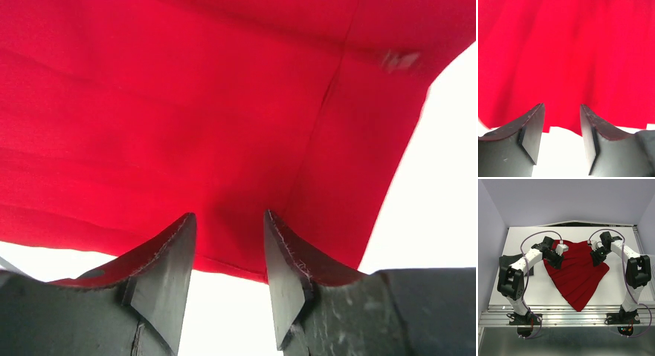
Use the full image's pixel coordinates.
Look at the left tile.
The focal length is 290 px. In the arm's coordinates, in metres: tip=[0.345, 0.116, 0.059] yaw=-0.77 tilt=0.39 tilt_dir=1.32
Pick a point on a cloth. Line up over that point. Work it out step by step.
Cloth: pixel (186, 111)
Spot straight below the gripper: (234, 205)
Offset right in the image ≈ -0.028 m
Offset up in the image ≈ 0.047 m
Image right, in the arm's axes = (cos(yaw), sin(yaw)) = (cos(-0.77), sin(-0.77)) = (0.718, -0.696)
Image up, in the arm's axes = (-sin(yaw), cos(yaw)) = (0.696, 0.718)
Move = offset right × image right + offset up × image up = -0.028 × (0.718, -0.696) + 0.047 × (0.696, 0.718) = (0.013, 0.053) m
Target = tip + move = (0.345, 0.116) + (0.013, 0.053) = (0.358, 0.169) m
Length of the move = √(0.013² + 0.053²) = 0.055 m
Already lined up (within 0.02 m)? 0.055 ≥ 0.02, so no
